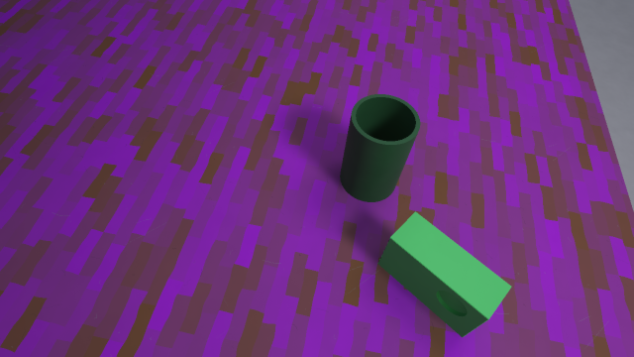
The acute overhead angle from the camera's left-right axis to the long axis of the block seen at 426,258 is 44°.
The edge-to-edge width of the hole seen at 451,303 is 2.8 cm.
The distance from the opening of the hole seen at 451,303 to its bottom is 0.4 cm.
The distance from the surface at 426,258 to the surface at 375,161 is 9.7 cm.
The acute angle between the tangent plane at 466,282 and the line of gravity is 90°.
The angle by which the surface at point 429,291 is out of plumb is 0°.
